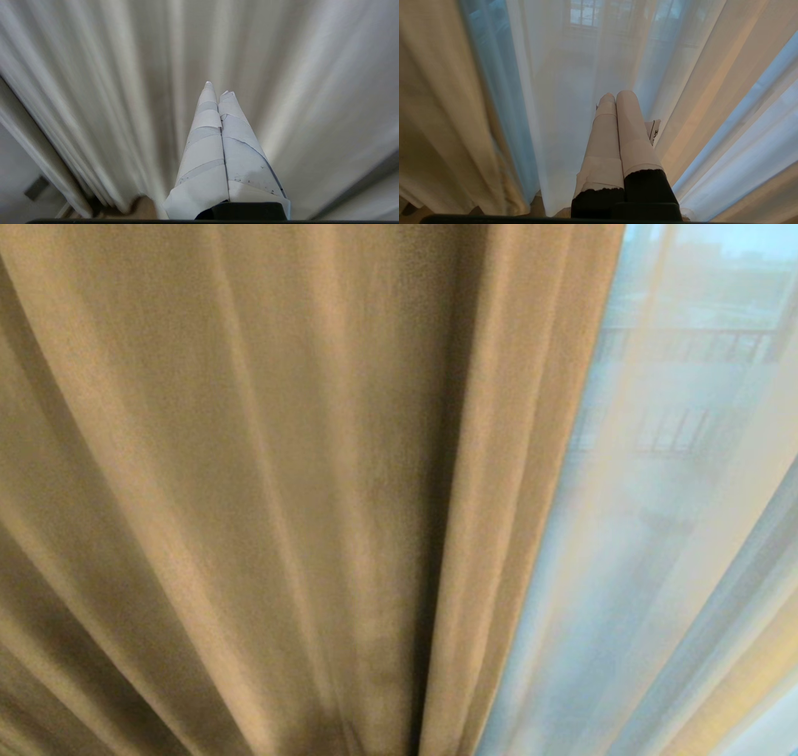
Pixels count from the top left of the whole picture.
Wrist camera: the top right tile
(1) How far is the point at (547, 149) beyond the point at (743, 30) as seen from the camera?
[a] 10.5 inches
[b] 22.0 inches
Solution: a
(2) What distance is the point at (552, 31) from the camera at?
[a] 15.6 inches
[b] 33.0 inches
Solution: a
(3) I'd like the distance from the camera to the point at (740, 185).
[a] 117.4 inches
[b] 32.7 inches
[c] 62.0 inches
Solution: b
